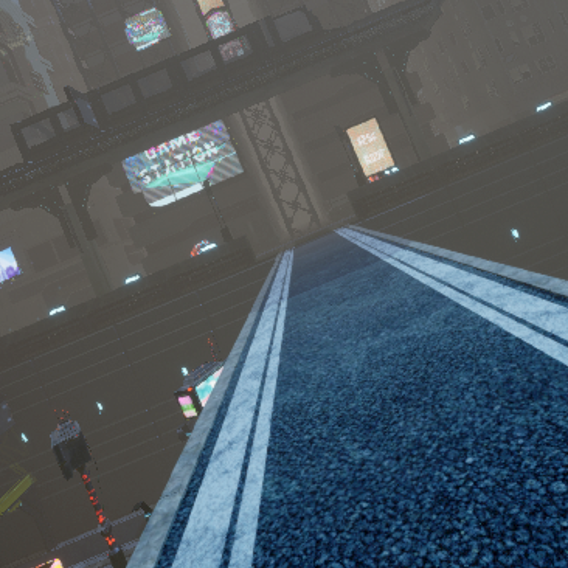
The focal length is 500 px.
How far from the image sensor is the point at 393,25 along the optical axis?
3155cm

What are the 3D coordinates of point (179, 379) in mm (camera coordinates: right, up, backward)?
(-6966, -6054, -34888)

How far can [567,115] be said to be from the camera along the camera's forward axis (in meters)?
31.8

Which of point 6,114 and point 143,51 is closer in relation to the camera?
point 143,51

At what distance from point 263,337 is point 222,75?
2690cm

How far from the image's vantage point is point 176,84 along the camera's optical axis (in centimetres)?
3225

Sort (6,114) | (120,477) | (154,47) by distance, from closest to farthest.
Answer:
(120,477) → (154,47) → (6,114)

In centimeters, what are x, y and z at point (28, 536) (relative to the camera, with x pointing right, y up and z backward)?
(-1699, -1634, -3677)

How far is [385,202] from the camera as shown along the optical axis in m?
33.0

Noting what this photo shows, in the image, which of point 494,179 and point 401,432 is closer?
point 401,432

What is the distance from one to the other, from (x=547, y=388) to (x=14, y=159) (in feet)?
177

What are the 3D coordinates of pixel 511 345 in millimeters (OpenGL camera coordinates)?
(2284, -574, -5123)

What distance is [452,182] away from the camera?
32547 millimetres

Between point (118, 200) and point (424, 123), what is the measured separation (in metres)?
28.3

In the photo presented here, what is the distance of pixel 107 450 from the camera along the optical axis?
3554cm

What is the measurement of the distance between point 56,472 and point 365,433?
120 ft

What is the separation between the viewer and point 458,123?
50.9m

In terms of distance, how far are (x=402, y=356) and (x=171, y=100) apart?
102ft

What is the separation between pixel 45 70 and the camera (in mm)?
55385

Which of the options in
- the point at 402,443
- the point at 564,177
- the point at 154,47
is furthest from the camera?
the point at 154,47

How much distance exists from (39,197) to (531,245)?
35183mm

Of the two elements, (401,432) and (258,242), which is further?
(258,242)

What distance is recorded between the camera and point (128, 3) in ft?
139
